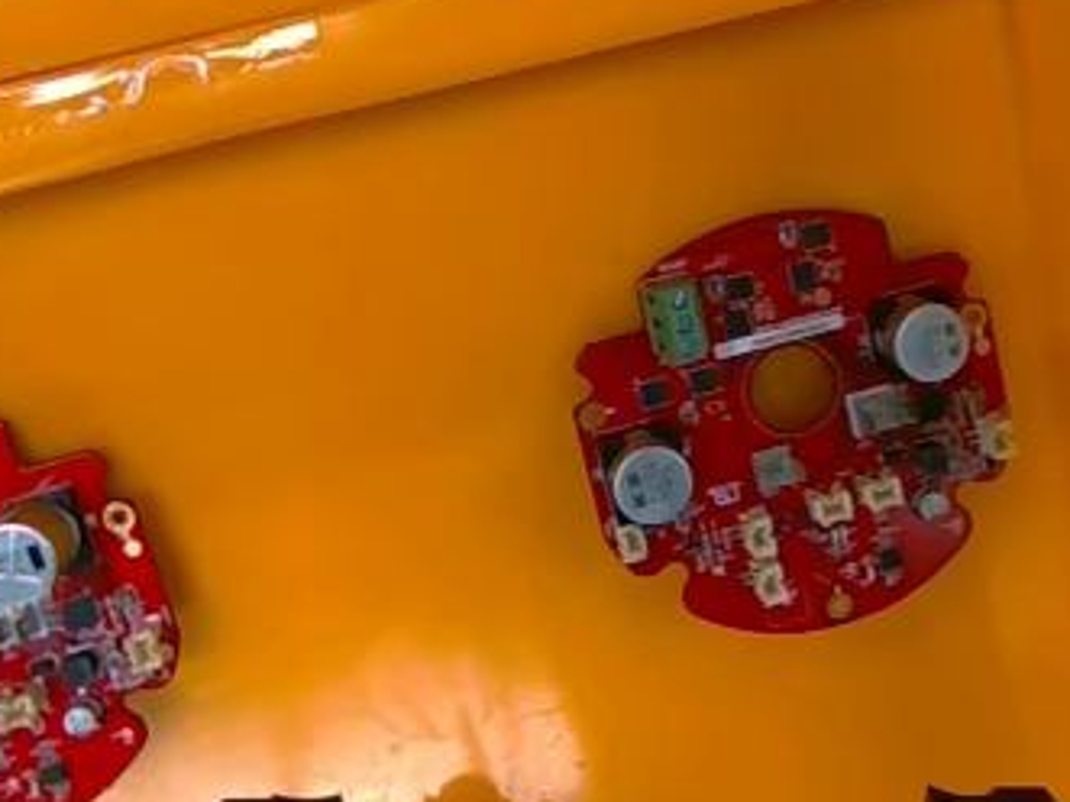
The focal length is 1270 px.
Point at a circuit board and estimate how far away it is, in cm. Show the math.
Pixel: (683, 434)
Opposite edges: (585, 467), (999, 379)
Size in pixels = sqrt((999 - 585)^2 + (467 - 379)^2) = 423 px
Actual size ≈ 9.2 cm
Distance from the camera = focal length * actual size / size in pixels = 1270 * 9.2 / 423 = 27.6 cm
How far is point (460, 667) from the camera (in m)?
0.283
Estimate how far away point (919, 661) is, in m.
0.301
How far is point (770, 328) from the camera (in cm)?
26.7
